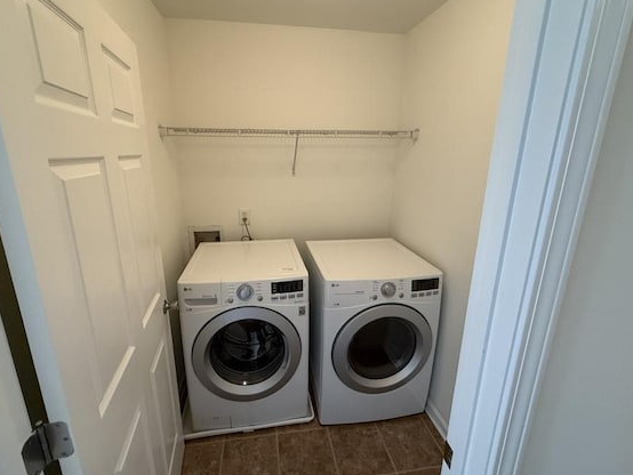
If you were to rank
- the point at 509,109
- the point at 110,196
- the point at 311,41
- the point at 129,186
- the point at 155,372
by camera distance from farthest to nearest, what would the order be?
1. the point at 311,41
2. the point at 155,372
3. the point at 129,186
4. the point at 110,196
5. the point at 509,109

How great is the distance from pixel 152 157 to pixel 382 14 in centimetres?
153

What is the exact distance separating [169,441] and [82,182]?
46.9 inches

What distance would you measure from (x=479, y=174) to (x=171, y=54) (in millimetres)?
1881

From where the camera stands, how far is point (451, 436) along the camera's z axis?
70 cm

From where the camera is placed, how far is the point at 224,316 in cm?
143

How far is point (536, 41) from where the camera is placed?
43 cm

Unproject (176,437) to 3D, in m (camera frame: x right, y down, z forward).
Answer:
(-0.66, 0.93, 1.38)

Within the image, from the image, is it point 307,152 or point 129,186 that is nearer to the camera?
point 129,186

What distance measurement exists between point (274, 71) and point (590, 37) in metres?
1.81

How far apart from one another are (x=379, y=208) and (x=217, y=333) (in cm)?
144

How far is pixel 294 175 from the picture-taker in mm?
2072

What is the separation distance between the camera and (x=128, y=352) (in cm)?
85

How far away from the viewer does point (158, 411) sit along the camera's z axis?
3.68 ft

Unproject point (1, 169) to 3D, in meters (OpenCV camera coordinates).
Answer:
(-0.46, -0.10, 0.41)

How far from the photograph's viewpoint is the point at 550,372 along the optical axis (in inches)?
22.7

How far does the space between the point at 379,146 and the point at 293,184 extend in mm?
693

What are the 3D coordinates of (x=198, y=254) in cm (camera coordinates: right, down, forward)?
(-73, 10, 177)

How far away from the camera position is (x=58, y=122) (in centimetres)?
53

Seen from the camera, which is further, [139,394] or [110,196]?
[139,394]

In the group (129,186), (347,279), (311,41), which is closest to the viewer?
(129,186)

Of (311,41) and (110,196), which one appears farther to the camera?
(311,41)

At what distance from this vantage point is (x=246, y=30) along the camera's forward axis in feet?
5.77
